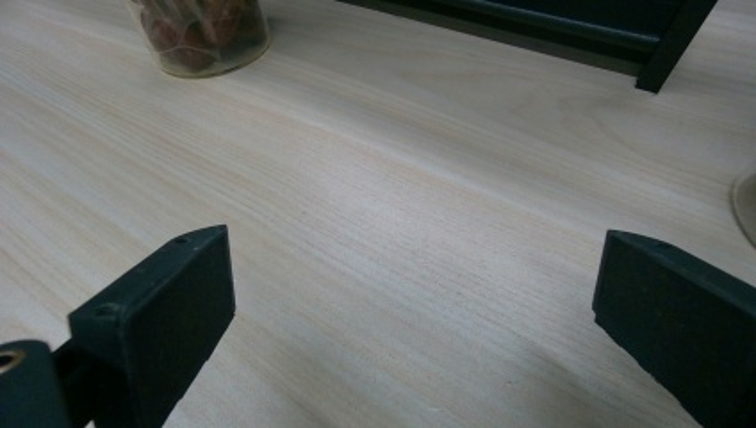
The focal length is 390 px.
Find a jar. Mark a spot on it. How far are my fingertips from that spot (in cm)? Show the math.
Where the fingertips would meet: pixel (408, 236), depth: about 11.2 cm
Jar: pixel (205, 34), depth: about 18.5 cm
Forward = object depth - fingertip depth = 18.5 - 11.2 = 7.3 cm
Right of the fingertips: about -9.1 cm
Down from the fingertips: about -9.2 cm
Distance = sqrt(forward^2 + right^2 + down^2) = sqrt(7.3^2 + (-9.1)^2 + (-9.2)^2) = 14.9 cm
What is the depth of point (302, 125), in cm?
17.3
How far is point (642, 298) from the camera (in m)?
0.074
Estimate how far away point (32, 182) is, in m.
0.160
